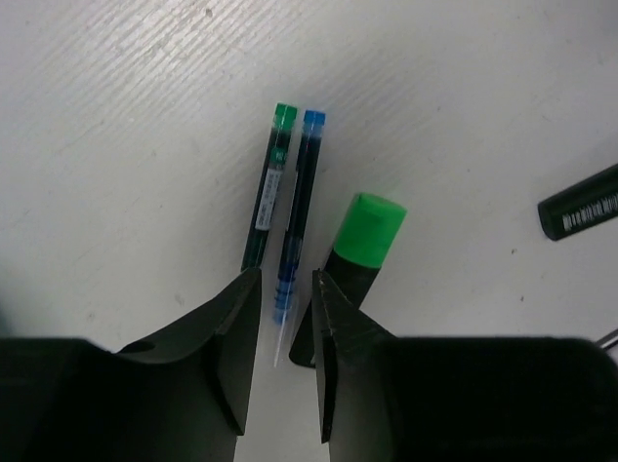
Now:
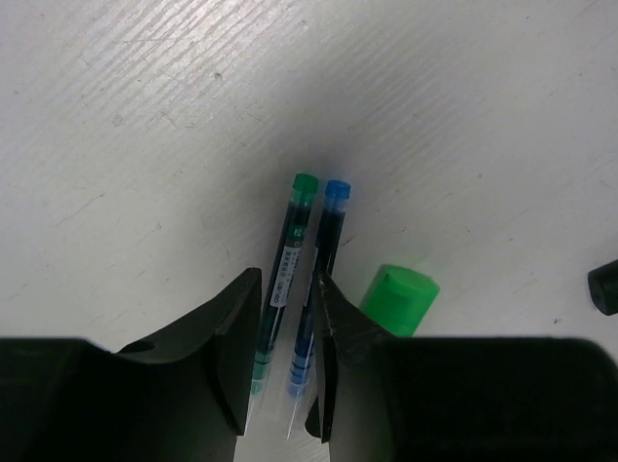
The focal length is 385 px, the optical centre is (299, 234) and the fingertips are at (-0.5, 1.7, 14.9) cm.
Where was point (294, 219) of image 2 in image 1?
[276, 144]
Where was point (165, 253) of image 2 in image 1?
[160, 181]
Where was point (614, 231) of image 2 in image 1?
[557, 163]
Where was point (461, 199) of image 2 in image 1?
[423, 130]
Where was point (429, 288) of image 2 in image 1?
[397, 209]
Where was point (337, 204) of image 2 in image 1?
[314, 131]
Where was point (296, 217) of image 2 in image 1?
[278, 142]
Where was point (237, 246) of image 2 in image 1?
[225, 174]
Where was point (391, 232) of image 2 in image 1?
[362, 161]
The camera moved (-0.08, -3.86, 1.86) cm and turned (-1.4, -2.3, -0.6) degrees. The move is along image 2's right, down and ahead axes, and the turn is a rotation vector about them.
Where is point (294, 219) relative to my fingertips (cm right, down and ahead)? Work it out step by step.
Same point in image 1: (276, 144)
Lens distortion: small
Corrected for the turn = (276, 144) rotated by (1.4, 2.3, 0.6) degrees = (292, 134)
Shift in y = 134 - 219 = -85 px
Pixels from centre = 134 - 234 = -100 px
Depth = (focal length · move down - pixels from centre · move ahead) / shift = (385 · (-3.86) - (-100) · 1.86) / (-85) = (-1486.1 - (-186)) / (-85) = -1300.1 / (-85) = 15.3 cm
Right of the camera = (x - centre x) · depth / focal length = (294 - 299) · 15.3 / 385 = -0.2 cm
Down from the camera = (y - centre y) · depth / focal length = (219 - 234) · 15.3 / 385 = -0.6 cm
Offset = (right, down, depth) - fingertips = (-0.2, -0.6, 15.3) - (-0.5, 1.7, 14.9) = (0.3, -2.3, 0.4) cm
If I closed now, would that point be between the fingertips? no
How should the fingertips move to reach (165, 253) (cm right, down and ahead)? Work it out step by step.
Same point in image 1: (160, 181)
Lens distortion: small
Corrected for the turn = (160, 181) rotated by (1.4, 2.3, 0.6) degrees = (177, 171)
Shift in y = 171 - 253 = -82 px
Pixels from centre = 171 - 234 = -63 px
Depth = (focal length · move down - pixels from centre · move ahead) / shift = (385 · (-3.86) - (-63) · 1.86) / (-82) = (-1486.1 - (-117.18)) / (-82) = -1368.92 / (-82) = 16.7 cm
Right of the camera = (x - centre x) · depth / focal length = (165 - 299) · 16.7 / 385 = -5.8 cm
Down from the camera = (y - centre y) · depth / focal length = (253 - 234) · 16.7 / 385 = 0.8 cm
Offset = (right, down, depth) - fingertips = (-5.8, 0.8, 16.7) - (-0.5, 1.7, 14.9) = (-5.3, -0.9, 1.8) cm
If I closed now, would that point be between the fingertips? no
